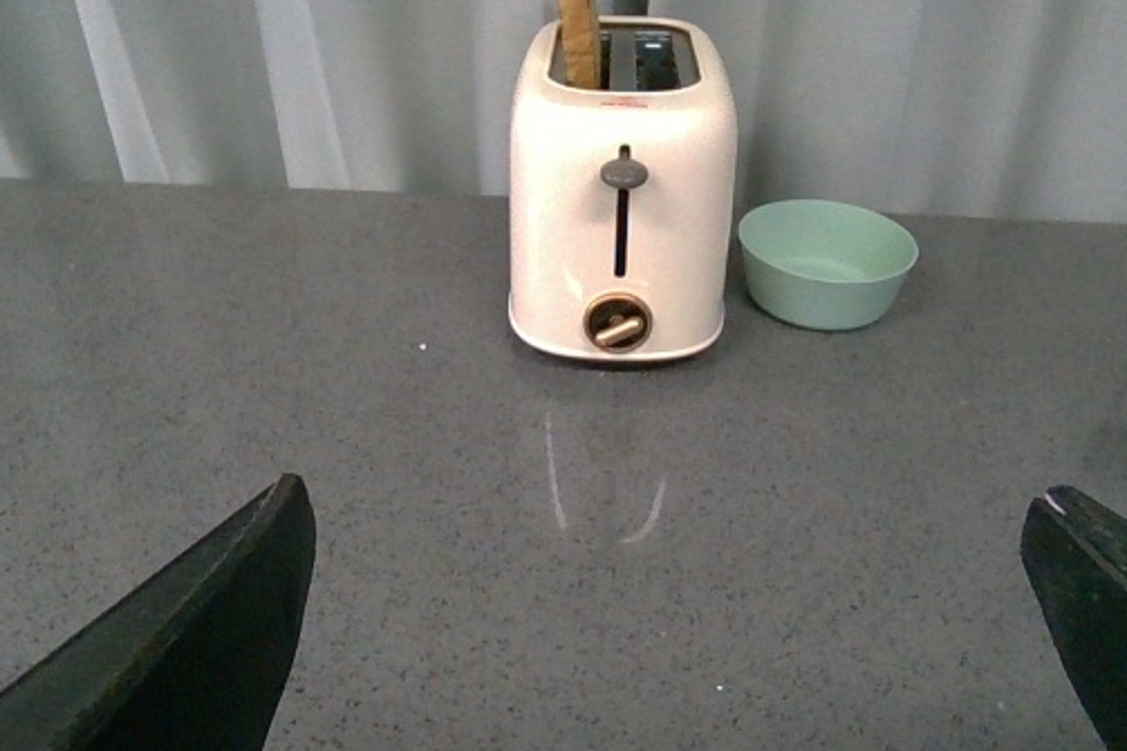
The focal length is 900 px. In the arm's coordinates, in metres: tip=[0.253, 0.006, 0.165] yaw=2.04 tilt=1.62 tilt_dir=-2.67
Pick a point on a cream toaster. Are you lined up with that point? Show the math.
Cream toaster: at (623, 167)
Spot straight below the gripper: below the image
Gap right in the image ≈ 0.015 m
Gap up in the image ≈ 0.360 m
Image right, in the arm's axes = (cos(yaw), sin(yaw)) = (cos(2.04), sin(2.04)) = (-0.452, 0.892)
Image up, in the arm's axes = (-sin(yaw), cos(yaw)) = (-0.892, -0.452)
Move = gap right × image right + gap up × image up = 0.015 × (-0.452, 0.892) + 0.360 × (-0.892, -0.452) = (-0.328, -0.149) m
New position = tip + move = (0.253, 0.006) + (-0.328, -0.149) = (-0.075, -0.143) m
Distance to move = √((-0.328)² + (-0.149)²) = 0.360 m
Lined up (within 0.02 m)? 0.360 ≥ 0.02, so no
